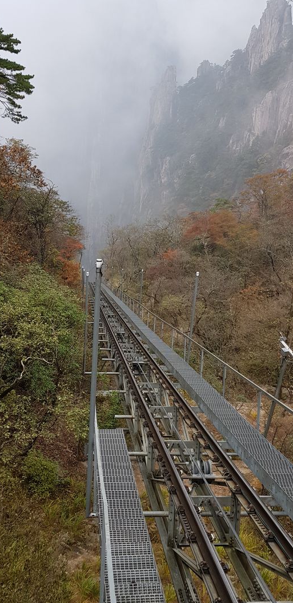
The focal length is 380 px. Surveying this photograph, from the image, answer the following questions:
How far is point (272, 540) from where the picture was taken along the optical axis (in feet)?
16.4

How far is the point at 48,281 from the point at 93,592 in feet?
38.3

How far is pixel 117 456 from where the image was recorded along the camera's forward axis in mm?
6290

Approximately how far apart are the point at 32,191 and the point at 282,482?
2012 cm

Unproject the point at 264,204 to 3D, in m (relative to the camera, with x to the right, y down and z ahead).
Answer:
(9.45, -7.69, 30.91)

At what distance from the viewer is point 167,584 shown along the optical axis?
5.97 m

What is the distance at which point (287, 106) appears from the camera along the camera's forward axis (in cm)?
8270

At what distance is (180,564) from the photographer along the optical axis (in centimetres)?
481

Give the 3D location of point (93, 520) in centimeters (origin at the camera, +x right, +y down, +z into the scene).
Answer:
(-113, 472, 778)

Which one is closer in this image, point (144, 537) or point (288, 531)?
point (144, 537)

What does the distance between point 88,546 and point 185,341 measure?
331 inches

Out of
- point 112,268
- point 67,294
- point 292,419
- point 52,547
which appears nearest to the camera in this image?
point 52,547

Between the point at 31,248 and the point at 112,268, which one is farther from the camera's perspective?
the point at 112,268

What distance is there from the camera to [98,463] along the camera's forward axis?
5.62 m

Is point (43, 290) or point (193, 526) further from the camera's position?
point (43, 290)

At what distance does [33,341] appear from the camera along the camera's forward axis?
33.2ft

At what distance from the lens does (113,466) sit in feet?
19.6

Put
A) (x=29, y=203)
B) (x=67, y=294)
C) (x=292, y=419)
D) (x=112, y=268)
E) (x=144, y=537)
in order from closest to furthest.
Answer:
(x=144, y=537)
(x=292, y=419)
(x=67, y=294)
(x=29, y=203)
(x=112, y=268)

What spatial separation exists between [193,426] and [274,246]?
55.3 ft

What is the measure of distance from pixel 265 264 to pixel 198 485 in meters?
20.9

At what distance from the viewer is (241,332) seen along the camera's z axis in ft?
58.7

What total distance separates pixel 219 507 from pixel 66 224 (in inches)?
939

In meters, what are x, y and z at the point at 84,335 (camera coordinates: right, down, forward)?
(-2.86, 1.57, 17.12)
